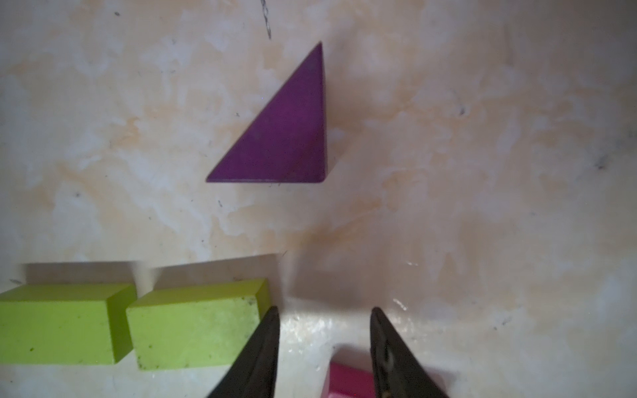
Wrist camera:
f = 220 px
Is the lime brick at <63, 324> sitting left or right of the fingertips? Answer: Pretty sure it's left.
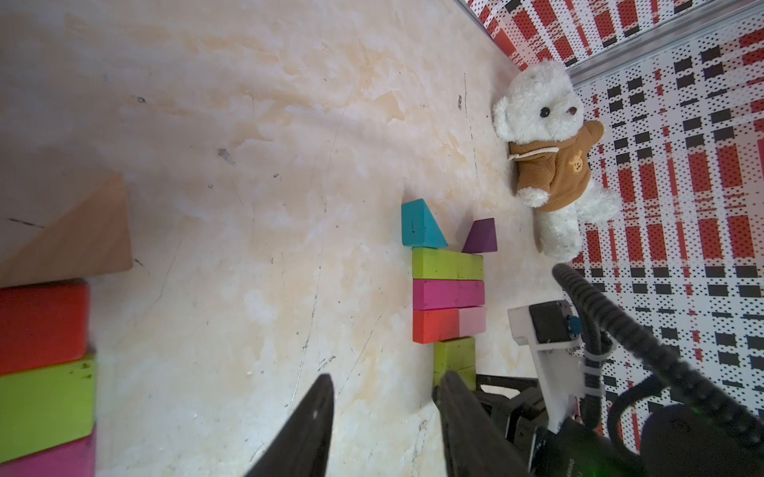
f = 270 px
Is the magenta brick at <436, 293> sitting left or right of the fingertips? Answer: Pretty sure it's right.
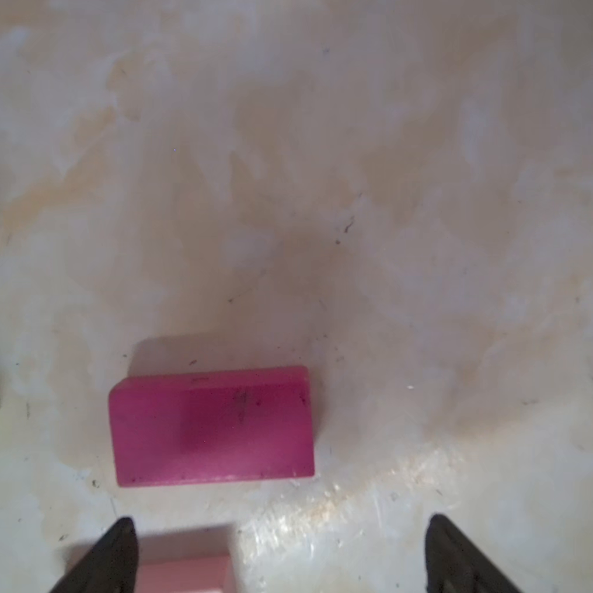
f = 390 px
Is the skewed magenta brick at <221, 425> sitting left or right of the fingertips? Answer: Pretty sure it's left.
